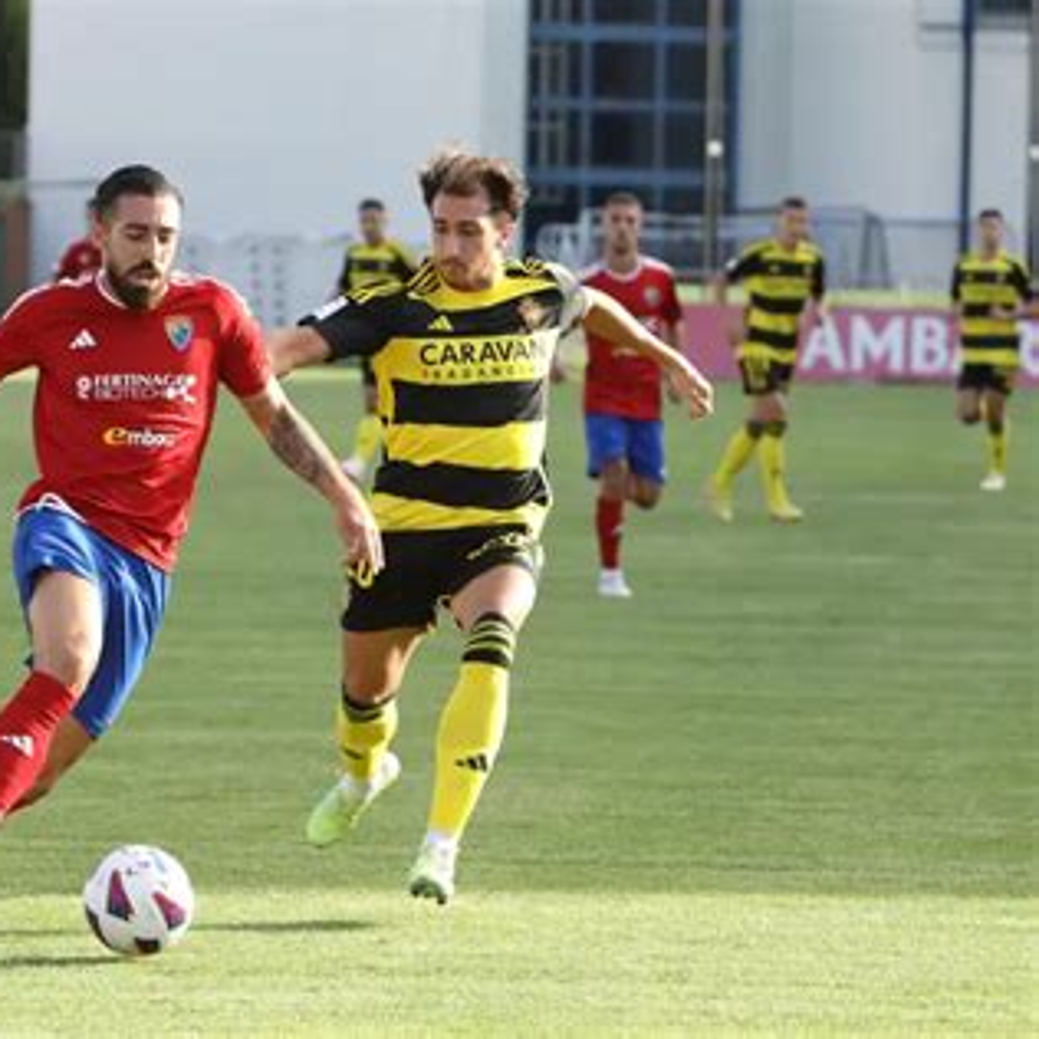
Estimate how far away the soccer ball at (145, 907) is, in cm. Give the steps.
Edges: (82, 900), (195, 900)
Real size: about 26.9 cm
Apparent size = 195 - 82 = 113 px
Focal length: about 3670 px
Depth = focal length * real size / apparent size = 3670 * 26.9 / 113 = 873.7 cm
